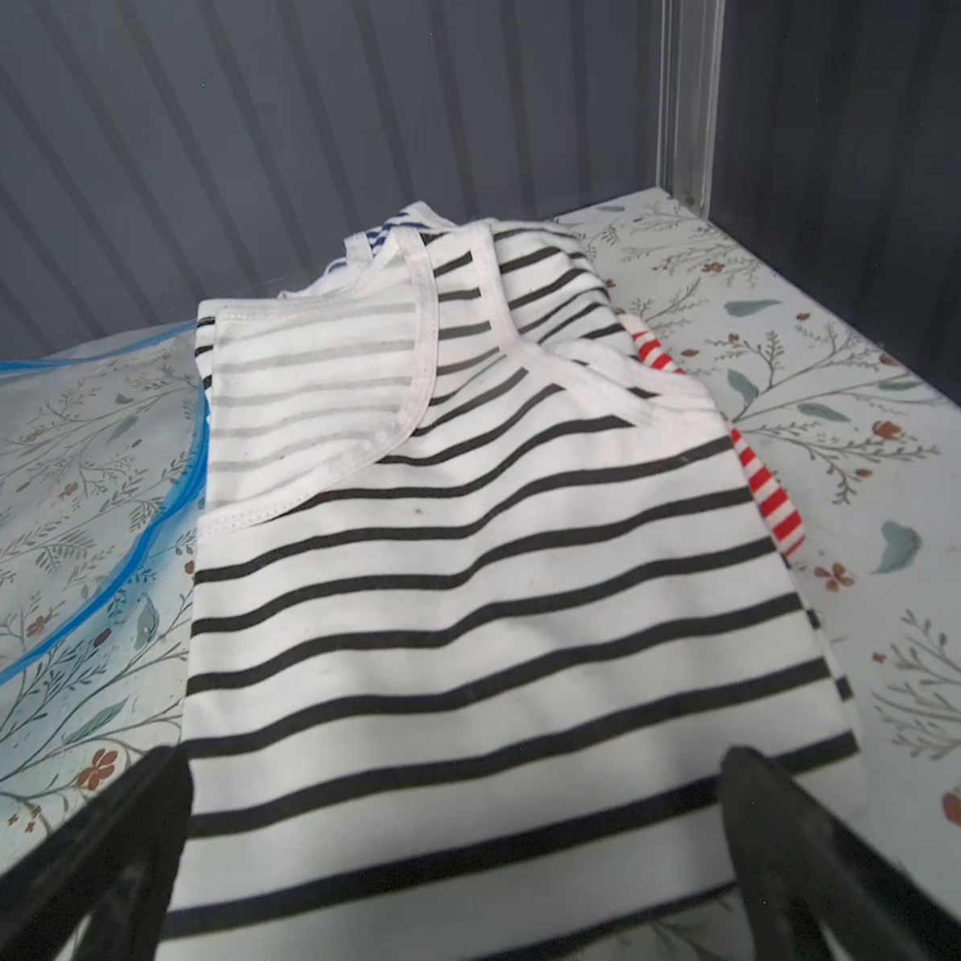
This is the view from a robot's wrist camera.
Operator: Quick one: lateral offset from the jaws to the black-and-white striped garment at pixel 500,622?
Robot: 1.1 centimetres to the right
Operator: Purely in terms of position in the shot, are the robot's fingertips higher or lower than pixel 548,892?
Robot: higher
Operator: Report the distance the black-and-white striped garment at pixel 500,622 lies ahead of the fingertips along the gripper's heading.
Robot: approximately 5.8 centimetres
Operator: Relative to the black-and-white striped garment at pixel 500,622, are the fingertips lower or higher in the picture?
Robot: lower
